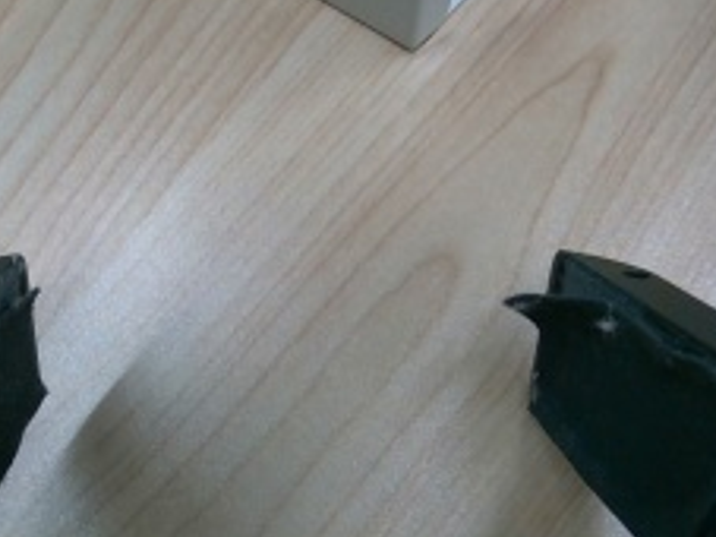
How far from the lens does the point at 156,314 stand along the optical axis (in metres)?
0.112

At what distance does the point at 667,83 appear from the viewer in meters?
0.133

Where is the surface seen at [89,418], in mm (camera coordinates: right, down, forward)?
(-43, 24, 104)

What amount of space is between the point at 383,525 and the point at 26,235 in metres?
0.080

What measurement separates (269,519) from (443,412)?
3.1 centimetres

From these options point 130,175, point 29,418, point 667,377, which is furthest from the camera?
point 130,175

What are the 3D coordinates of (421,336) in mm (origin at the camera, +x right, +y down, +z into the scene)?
(10, 11, 112)

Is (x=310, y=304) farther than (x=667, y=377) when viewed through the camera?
Yes

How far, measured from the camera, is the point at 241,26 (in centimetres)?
13.8

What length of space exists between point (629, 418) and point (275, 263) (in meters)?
0.059

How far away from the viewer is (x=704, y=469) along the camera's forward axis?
2.88 inches

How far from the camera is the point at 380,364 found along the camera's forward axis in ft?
0.362

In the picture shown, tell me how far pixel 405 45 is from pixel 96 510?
0.327 feet

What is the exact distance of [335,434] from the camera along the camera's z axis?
105mm

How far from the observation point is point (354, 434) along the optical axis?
105 mm

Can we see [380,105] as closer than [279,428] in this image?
No

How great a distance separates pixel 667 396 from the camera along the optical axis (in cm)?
7.8

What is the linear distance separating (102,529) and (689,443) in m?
0.078

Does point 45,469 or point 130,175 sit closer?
point 45,469

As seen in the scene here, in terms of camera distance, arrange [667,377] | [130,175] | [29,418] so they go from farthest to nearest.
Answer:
[130,175] > [29,418] > [667,377]

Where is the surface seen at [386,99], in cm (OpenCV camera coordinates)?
(0.5, -3.1, 13.1)

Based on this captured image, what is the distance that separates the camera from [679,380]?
0.076 metres

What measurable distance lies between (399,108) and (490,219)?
0.089 ft
